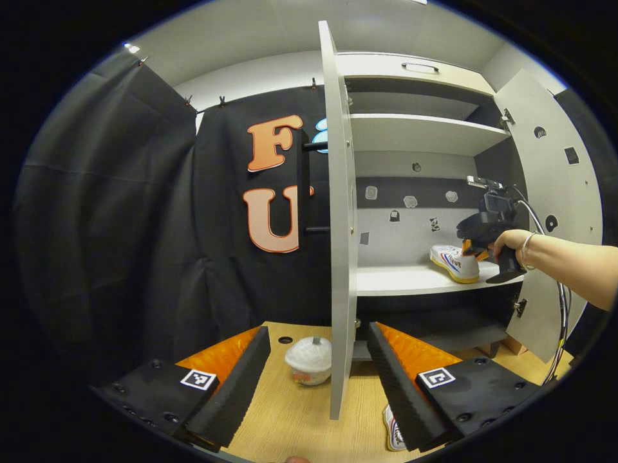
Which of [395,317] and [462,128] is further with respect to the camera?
[395,317]

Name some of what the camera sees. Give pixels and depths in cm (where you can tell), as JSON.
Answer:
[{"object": "shoe cabinet", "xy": [421, 135], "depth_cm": 48.8}, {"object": "white lidded bowl", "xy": [308, 360], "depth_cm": 40.1}, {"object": "white shoe", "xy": [454, 262]}, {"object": "wooden table", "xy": [292, 424]}]

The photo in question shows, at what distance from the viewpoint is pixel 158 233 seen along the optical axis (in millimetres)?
733

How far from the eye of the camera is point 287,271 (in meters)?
0.84

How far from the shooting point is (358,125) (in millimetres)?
478

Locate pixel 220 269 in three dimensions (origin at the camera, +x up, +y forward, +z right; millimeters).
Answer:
(-204, 894, -419)

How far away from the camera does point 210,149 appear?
93.8 centimetres

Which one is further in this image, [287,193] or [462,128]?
[287,193]

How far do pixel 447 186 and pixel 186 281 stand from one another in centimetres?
116.9

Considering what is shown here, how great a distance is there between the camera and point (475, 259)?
347 mm

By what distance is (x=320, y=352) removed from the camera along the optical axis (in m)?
0.42

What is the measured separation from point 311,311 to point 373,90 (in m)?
0.98

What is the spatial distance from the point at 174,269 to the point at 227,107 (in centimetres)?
102.9

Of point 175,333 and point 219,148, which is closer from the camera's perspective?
point 175,333

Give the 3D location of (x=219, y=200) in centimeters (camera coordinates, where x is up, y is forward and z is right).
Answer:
(17.2, 93.1, -43.7)

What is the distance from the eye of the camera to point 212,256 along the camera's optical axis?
35.35 inches

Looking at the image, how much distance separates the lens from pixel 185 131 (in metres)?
0.88

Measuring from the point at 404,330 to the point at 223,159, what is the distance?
3.676 feet
